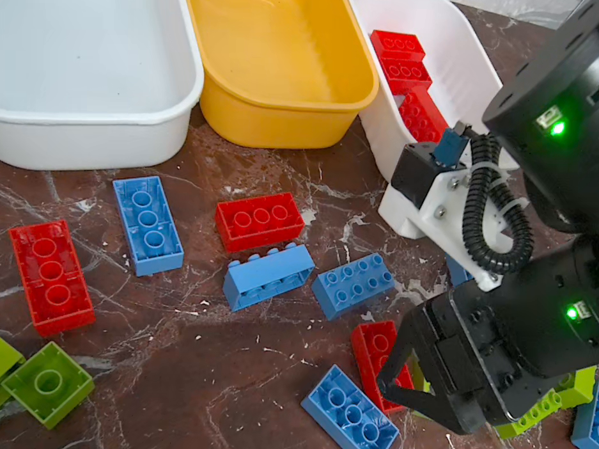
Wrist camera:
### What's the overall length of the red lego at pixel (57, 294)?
I'd put the red lego at pixel (57, 294) at 6.7 centimetres.

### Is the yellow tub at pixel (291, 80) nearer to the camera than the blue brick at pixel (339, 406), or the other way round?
The blue brick.

